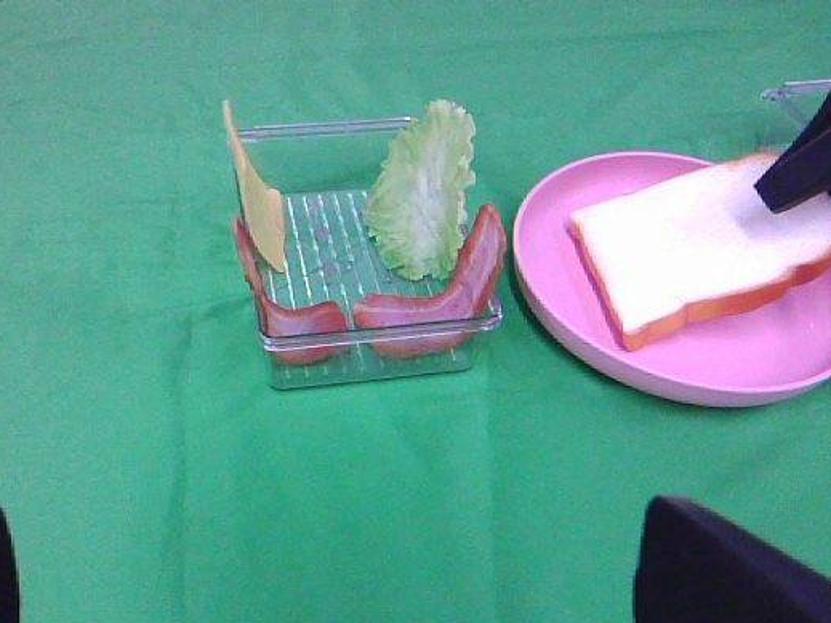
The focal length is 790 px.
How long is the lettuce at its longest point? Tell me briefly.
Along its longest axis, the lettuce measures 10.9 cm.
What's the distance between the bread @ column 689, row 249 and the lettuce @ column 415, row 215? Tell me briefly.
Going straight from the bread @ column 689, row 249 to the lettuce @ column 415, row 215 covers 17.2 cm.
